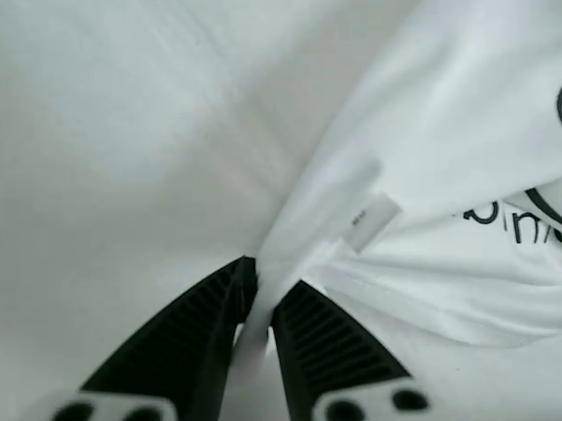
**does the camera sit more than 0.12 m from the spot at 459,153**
yes

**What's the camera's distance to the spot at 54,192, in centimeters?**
Measured from the camera, the spot at 54,192 is 17.2 cm away.

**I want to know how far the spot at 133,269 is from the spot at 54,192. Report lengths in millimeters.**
The 3D distance between the spot at 133,269 and the spot at 54,192 comes to 47 mm.

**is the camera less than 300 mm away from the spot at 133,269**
yes

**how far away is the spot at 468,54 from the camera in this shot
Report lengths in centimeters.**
The range from the camera to the spot at 468,54 is 13.8 cm.

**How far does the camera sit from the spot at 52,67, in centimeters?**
Relative to the camera, the spot at 52,67 sits at a depth of 15.1 cm.

